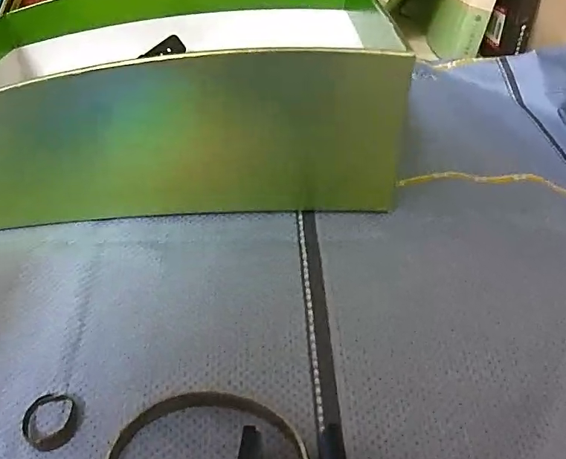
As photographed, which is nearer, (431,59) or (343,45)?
(343,45)

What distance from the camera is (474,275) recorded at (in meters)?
0.17

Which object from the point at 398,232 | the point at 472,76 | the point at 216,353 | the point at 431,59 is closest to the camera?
the point at 216,353

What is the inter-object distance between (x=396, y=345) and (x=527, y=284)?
0.07m

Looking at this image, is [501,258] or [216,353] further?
[501,258]

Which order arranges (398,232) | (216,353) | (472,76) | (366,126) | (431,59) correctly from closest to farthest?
(216,353)
(366,126)
(398,232)
(472,76)
(431,59)

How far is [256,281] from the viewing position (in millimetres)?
171

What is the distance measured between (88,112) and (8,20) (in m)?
0.25

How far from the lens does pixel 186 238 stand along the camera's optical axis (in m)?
0.19

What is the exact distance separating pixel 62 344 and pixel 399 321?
123mm

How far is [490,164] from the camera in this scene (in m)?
0.23

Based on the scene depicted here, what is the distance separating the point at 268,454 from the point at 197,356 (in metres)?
0.04

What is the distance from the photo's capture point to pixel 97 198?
19.0 centimetres

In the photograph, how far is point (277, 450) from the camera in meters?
0.12

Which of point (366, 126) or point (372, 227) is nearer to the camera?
point (366, 126)

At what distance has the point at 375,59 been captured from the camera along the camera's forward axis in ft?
0.49

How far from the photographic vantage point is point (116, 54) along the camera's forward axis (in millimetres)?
337

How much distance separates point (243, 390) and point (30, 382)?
0.258ft

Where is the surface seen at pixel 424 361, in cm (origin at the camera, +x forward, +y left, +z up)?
(14.1, -4.7, -4.2)

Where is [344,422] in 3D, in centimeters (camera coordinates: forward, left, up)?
(12.8, -1.9, -5.7)

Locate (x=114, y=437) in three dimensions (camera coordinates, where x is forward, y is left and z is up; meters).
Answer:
(0.125, 0.054, -0.063)

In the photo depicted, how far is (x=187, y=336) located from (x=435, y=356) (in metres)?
0.09

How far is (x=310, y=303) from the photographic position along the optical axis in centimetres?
16.3
